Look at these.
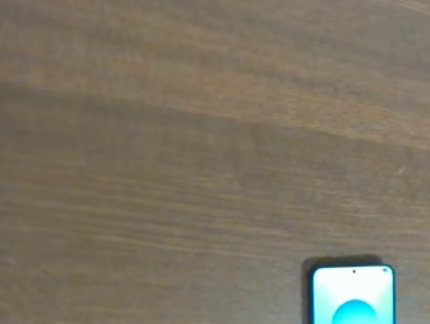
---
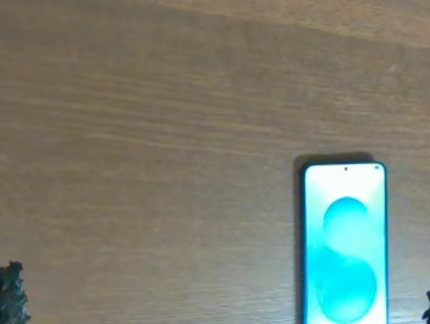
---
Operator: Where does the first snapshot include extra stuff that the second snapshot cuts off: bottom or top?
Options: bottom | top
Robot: top
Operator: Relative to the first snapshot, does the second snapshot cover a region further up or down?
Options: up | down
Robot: down
